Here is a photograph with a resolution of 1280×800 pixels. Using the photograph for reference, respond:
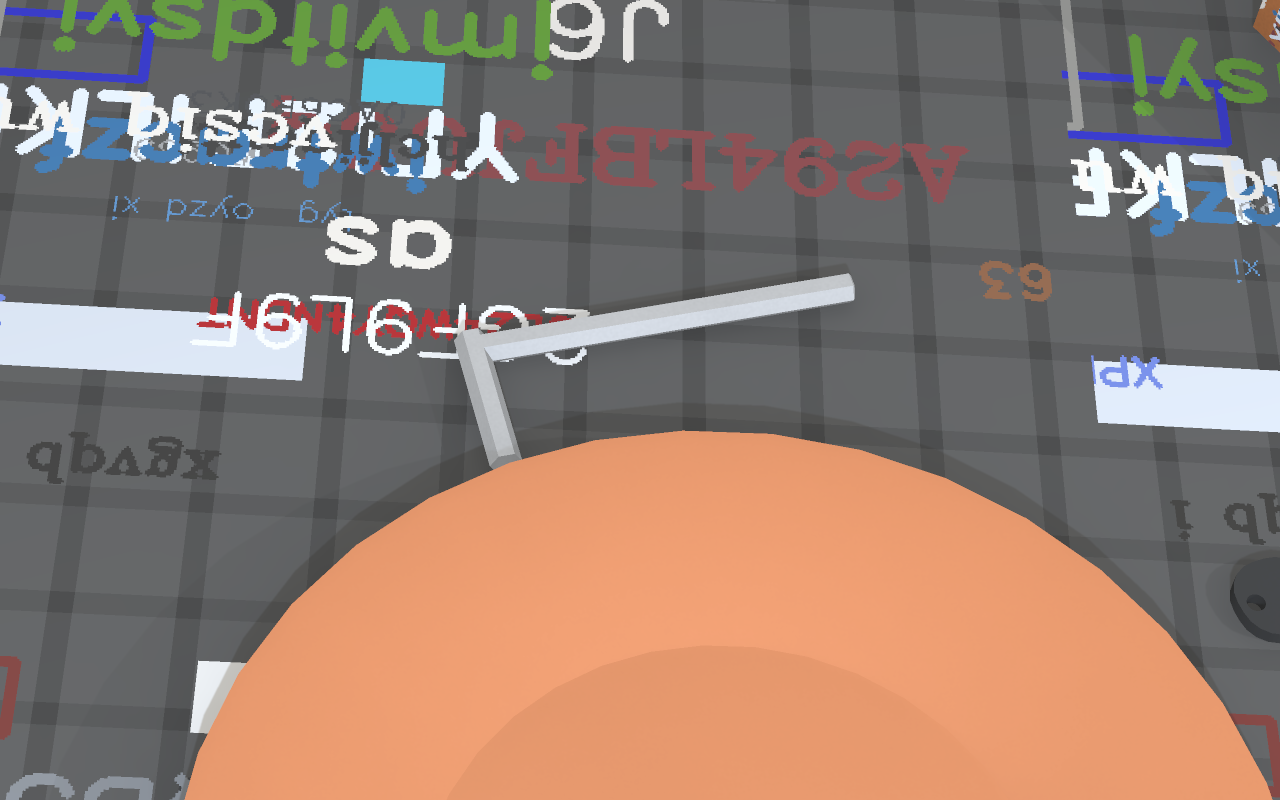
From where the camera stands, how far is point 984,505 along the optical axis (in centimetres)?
59.0

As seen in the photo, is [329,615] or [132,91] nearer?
[329,615]

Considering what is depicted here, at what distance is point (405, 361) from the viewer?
0.617m

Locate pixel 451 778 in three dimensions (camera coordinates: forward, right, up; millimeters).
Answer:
(555, -36, -73)

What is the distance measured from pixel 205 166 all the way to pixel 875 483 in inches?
6.64

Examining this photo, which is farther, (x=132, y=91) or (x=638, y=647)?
(x=132, y=91)

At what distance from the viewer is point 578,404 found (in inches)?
24.18

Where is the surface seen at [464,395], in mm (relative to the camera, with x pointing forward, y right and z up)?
(613, -37, 1)

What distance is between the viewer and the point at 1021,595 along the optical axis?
580 mm

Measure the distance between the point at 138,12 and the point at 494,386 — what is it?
0.136 meters

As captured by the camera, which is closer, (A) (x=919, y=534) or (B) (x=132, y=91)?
(A) (x=919, y=534)

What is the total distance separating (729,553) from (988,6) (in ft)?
0.585

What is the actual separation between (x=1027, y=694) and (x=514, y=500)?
0.358 feet

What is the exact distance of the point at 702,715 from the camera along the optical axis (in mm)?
568

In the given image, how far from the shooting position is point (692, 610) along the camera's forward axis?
0.579 m

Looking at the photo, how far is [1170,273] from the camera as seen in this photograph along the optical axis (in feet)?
2.126

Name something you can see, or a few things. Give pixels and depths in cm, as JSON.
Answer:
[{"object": "hex key", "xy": [615, 329], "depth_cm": 62.0}]

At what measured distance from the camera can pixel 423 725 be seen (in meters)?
0.557
